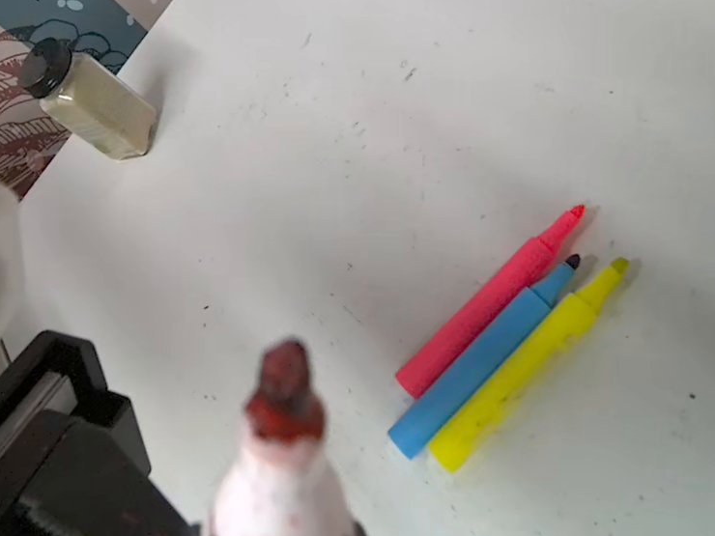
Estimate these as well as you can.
In the real scene, the yellow marker at pixel (529, 369) and the pink marker at pixel (486, 304) are separated by 3.4 cm, point to point.
When the surface at (159, 89) and the pink marker at pixel (486, 304) are compared by distance to the camera, the closer is the pink marker at pixel (486, 304).
From the viewpoint of this photo, the yellow marker at pixel (529, 369) is 31.1 cm away.
The distance between the lens and the surface at (101, 516) is 12.3 cm.
Looking through the camera, the surface at (34, 365) is about 15.0 cm away.
From where the picture was taken, the surface at (81, 204) is about 52.5 cm away.
